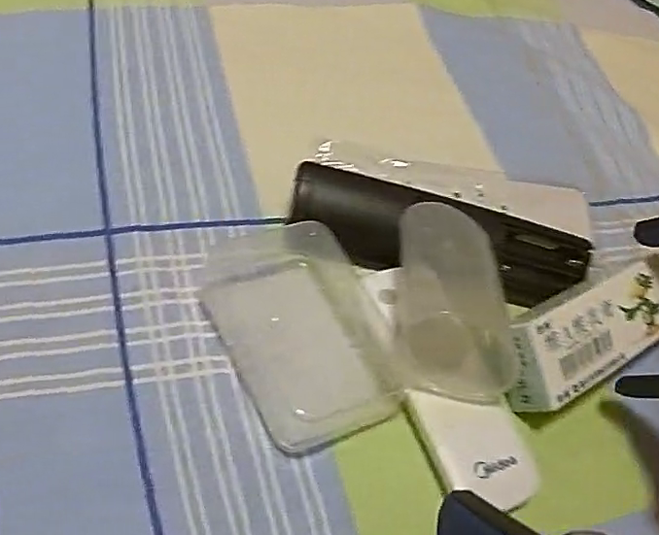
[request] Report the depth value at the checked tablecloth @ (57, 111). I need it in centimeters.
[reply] Around 34.6 centimetres.
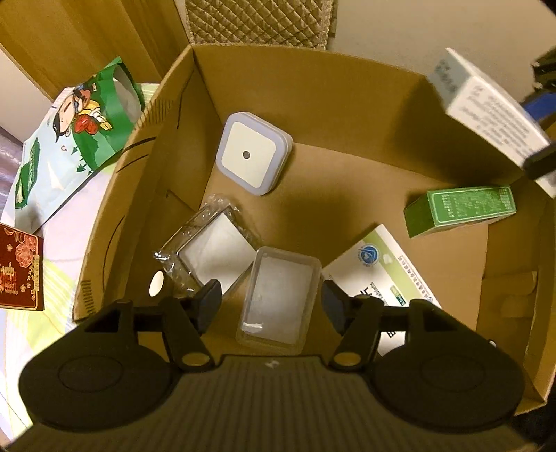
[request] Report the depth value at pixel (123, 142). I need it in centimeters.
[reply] Around 25.5 centimetres.
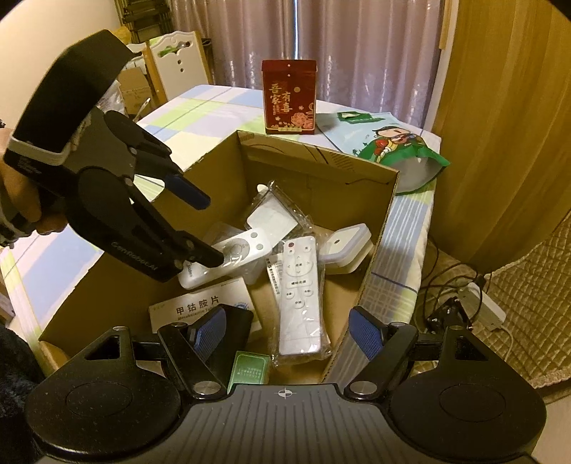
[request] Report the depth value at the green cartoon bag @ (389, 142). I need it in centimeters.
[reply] Around 39.9 centimetres.
